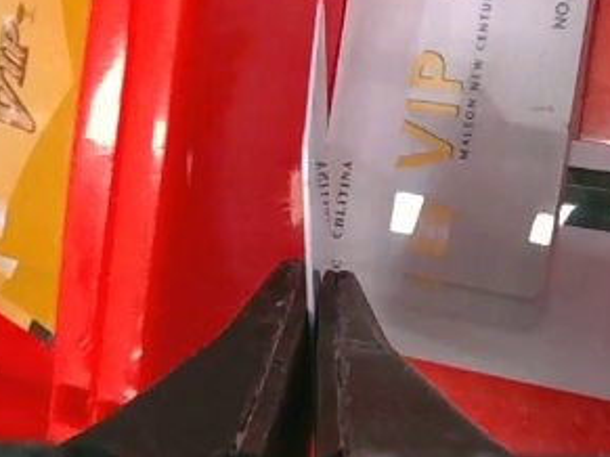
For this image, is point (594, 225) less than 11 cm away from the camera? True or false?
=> false
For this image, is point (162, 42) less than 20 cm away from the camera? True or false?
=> true
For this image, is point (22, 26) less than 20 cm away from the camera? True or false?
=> false
